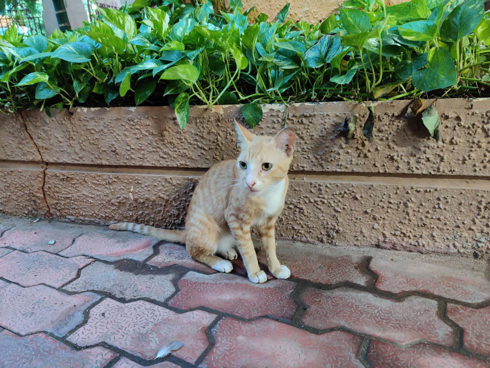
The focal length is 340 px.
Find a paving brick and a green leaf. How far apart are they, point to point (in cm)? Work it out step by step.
Paving brick: at (376, 315), depth ≈ 49.9 cm
Green leaf: at (436, 71), depth ≈ 51.0 cm
Difference in the image plane ≈ 37.0 cm
Depth difference = 51.0 - 49.9 = 1.1 cm
Distance = √(difference in the image plane² + depth difference²) = √(37.0² + 1.1²) = 37.0 cm
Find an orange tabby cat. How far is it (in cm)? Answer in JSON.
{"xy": [236, 206], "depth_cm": 58.6}
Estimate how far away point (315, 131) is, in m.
0.628
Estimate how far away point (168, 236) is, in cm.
73.3
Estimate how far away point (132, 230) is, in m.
0.776
